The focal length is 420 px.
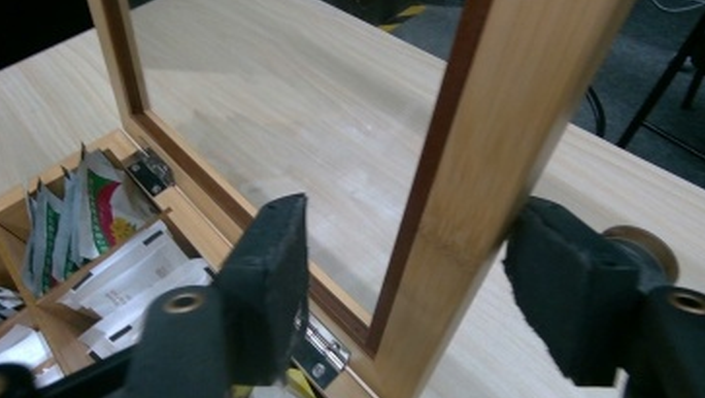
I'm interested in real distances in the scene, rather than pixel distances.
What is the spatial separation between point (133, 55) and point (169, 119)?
37 millimetres

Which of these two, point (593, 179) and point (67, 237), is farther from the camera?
point (593, 179)

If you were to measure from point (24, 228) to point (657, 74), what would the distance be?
157.5 cm

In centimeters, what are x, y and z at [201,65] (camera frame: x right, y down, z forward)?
(-6.3, -5.6, 17.9)

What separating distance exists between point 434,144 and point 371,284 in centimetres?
7.1

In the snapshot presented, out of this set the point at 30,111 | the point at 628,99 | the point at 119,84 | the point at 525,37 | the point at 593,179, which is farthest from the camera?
the point at 628,99

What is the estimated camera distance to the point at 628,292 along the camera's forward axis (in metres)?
0.067

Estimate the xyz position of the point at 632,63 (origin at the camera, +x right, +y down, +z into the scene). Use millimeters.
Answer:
(900, -437, 1304)

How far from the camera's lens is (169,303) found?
67mm

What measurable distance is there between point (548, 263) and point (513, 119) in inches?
1.10

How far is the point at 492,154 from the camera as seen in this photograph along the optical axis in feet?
0.277

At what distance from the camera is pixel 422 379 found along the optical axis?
14.1 centimetres

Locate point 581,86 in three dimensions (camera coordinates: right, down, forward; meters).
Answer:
(0.041, -0.020, 0.072)

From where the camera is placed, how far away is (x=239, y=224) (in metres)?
0.193

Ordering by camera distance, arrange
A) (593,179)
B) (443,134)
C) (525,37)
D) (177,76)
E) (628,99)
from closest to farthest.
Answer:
(525,37) → (443,134) → (177,76) → (593,179) → (628,99)

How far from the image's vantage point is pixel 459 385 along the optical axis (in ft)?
0.749

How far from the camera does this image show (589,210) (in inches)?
11.29

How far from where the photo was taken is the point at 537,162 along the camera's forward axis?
8.2cm

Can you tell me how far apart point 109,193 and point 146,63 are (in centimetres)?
7.8

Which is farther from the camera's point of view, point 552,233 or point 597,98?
point 597,98

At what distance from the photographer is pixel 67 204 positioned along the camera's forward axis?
0.219m

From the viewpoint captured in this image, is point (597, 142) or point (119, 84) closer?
point (119, 84)
